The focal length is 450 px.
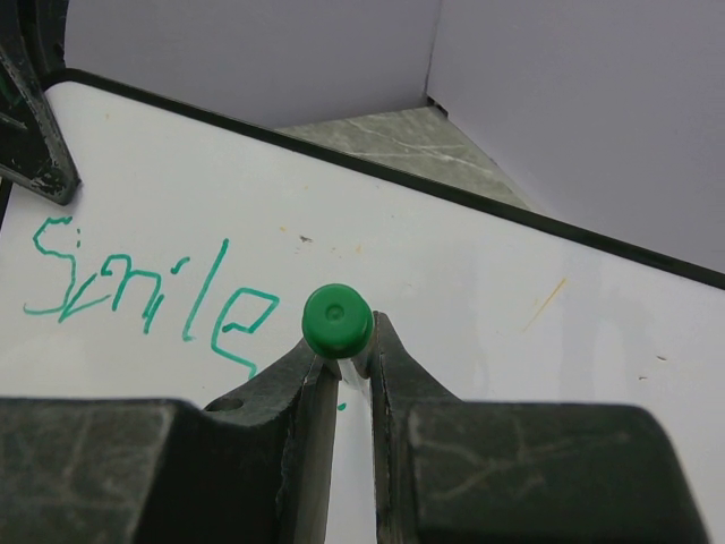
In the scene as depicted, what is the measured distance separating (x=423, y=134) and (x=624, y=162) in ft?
0.92

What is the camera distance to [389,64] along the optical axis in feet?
2.22

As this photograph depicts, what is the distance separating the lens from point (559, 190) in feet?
1.74

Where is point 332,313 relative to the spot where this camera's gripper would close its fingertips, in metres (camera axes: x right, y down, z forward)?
(-0.003, -0.009, -0.054)

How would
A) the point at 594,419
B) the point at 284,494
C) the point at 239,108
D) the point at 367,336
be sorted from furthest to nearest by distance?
the point at 239,108 → the point at 367,336 → the point at 284,494 → the point at 594,419

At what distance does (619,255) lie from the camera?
17.3cm

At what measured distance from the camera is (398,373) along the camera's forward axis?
95mm

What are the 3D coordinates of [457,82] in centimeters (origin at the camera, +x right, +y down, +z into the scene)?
(12.7, -27.7, 65.8)

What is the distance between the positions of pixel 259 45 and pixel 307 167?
47.2 cm

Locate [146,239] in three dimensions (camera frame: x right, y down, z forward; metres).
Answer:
(-0.104, -0.013, 0.205)

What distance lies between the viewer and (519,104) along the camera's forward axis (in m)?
0.56

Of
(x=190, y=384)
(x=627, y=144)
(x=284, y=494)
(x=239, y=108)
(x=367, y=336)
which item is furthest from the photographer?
(x=239, y=108)

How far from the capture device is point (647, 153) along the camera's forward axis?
420 millimetres

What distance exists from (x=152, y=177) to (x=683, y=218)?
17.14 inches

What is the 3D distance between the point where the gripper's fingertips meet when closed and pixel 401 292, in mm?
42

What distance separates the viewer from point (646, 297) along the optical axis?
171 mm

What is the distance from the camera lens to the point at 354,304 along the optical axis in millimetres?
95

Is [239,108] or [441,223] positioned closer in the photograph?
[441,223]

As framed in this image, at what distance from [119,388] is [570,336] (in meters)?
0.20

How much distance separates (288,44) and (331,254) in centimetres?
50.7

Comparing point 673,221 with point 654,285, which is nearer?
point 654,285

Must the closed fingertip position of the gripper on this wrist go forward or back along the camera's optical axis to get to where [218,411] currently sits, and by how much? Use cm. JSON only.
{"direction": "back", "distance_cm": 7.7}

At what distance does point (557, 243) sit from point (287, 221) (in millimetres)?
113

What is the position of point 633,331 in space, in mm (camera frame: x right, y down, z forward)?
(102, 24, 171)

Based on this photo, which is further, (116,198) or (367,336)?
(116,198)

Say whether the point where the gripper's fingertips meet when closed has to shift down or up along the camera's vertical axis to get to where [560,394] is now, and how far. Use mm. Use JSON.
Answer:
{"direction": "down", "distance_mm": 32}

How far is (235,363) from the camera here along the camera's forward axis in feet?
0.65
